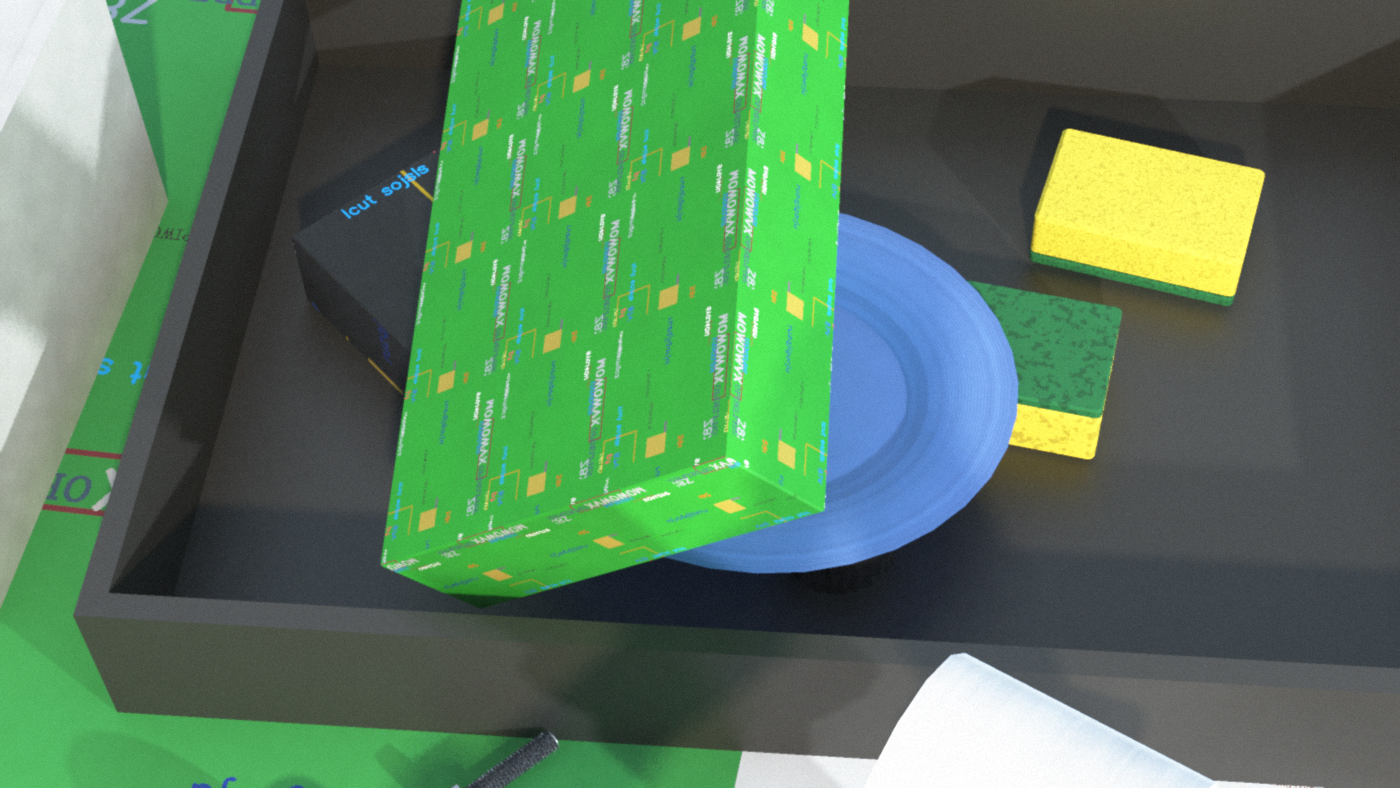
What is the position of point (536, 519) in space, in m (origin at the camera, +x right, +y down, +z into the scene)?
(-0.060, 0.046, 0.819)

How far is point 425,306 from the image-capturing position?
3.017ft

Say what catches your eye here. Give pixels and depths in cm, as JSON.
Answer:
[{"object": "bolt", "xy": [517, 762], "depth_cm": 90.0}]

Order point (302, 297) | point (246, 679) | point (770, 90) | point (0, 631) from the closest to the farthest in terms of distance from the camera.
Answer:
point (770, 90) → point (246, 679) → point (0, 631) → point (302, 297)

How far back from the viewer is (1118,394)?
1.019m

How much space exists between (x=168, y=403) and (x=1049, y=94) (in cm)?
47.6

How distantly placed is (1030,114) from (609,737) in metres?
0.412

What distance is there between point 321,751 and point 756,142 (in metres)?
0.314

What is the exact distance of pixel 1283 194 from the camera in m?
1.093

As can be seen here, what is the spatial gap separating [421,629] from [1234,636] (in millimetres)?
341

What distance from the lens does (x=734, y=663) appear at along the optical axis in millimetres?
859

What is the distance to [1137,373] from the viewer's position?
102.6cm

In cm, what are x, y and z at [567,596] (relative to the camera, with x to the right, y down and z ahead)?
(-5.7, 8.7, 95.8)

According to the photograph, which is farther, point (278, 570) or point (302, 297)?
point (302, 297)

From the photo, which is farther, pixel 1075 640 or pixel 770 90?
pixel 1075 640

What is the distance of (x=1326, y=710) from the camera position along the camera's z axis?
2.787ft

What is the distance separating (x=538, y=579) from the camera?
0.872m

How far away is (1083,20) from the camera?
3.607 ft
